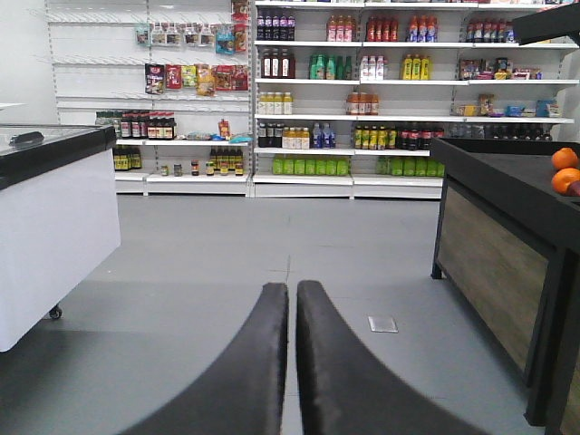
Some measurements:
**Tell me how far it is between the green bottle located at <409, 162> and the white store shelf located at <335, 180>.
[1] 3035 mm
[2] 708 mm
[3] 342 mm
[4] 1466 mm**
[2] 708 mm

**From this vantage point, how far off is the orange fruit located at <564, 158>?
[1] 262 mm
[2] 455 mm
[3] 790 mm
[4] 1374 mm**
[4] 1374 mm

